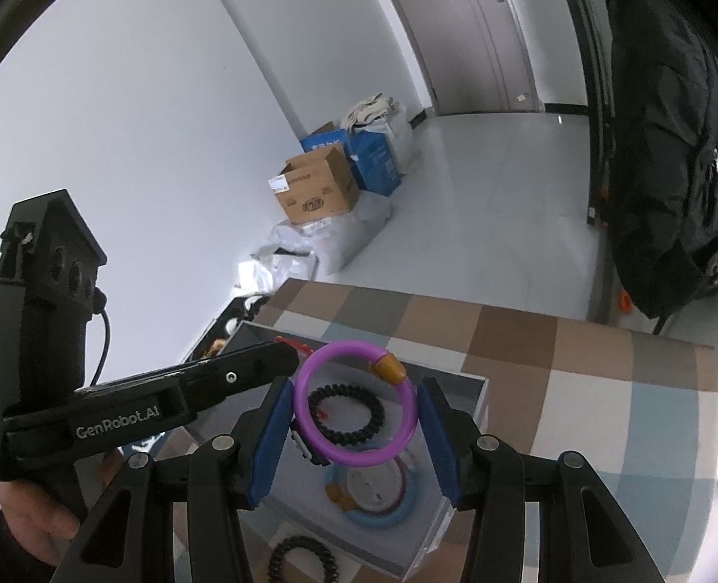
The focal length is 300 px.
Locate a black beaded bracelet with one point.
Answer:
[347, 418]

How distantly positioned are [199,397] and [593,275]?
34.66 inches

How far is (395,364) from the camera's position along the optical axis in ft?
0.367

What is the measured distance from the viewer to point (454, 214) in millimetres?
1040

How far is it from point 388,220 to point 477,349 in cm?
100.9

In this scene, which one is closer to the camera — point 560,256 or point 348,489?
point 348,489

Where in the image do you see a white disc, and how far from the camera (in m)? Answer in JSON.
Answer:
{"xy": [373, 489], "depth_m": 0.147}

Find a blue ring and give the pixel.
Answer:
[373,513]

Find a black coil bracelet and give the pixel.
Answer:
[300, 570]

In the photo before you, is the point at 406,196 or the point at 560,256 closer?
the point at 560,256

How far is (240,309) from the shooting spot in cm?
101.8

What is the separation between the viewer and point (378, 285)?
36.02 inches

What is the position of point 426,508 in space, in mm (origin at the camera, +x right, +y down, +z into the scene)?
(38, 118, 131)

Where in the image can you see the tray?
(476, 396)

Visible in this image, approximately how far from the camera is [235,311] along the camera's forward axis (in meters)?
1.016

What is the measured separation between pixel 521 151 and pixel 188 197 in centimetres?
147.1

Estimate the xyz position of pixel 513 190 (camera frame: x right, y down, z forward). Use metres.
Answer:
(0.602, -0.401, 1.022)

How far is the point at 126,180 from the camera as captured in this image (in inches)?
26.35

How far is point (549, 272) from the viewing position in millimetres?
706

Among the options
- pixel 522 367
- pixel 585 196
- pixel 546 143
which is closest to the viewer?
pixel 522 367

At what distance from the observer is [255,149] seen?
1.012 metres

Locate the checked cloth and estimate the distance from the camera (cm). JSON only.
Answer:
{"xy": [569, 406], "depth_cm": 14.1}

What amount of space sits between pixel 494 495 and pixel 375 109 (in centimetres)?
137.1
